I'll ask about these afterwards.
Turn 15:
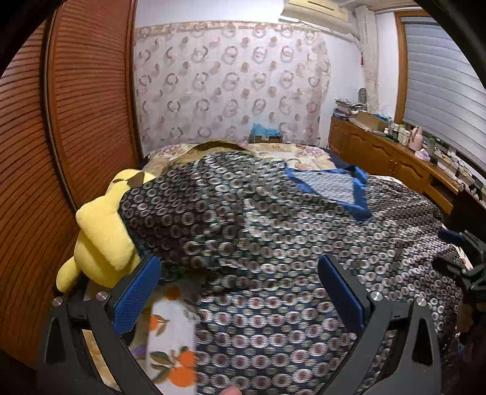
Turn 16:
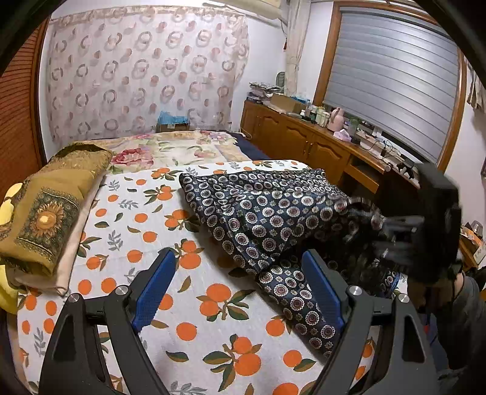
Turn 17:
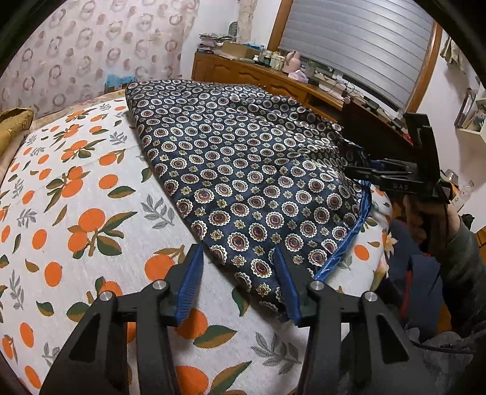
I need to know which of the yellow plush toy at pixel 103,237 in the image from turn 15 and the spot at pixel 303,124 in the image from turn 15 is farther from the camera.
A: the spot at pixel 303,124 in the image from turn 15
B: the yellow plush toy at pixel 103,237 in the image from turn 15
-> A
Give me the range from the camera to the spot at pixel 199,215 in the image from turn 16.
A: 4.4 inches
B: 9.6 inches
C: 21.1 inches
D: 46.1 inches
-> B
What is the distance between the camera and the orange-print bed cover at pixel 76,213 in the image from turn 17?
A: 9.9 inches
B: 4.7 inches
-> B
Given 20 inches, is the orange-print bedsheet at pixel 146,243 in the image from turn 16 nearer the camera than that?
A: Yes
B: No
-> A
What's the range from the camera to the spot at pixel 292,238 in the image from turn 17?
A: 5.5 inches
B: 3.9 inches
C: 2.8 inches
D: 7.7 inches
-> A
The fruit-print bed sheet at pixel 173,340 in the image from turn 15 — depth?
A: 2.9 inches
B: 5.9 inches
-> B
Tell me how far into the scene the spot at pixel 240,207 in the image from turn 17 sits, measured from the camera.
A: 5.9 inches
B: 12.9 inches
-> A
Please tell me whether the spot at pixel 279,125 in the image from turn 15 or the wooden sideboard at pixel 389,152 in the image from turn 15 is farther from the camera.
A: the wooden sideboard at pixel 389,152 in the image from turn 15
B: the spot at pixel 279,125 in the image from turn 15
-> B
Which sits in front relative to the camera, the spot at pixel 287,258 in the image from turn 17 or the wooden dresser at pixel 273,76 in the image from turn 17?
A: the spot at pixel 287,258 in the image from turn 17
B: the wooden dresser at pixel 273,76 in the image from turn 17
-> A
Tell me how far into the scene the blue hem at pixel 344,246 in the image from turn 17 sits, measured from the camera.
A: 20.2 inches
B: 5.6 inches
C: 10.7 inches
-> B
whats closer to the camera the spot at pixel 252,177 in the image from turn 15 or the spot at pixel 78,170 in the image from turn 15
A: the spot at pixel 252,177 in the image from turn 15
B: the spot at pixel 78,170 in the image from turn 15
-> A
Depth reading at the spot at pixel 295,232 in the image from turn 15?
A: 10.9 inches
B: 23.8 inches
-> A
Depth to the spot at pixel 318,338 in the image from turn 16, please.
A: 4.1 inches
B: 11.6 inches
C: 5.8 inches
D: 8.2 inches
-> C
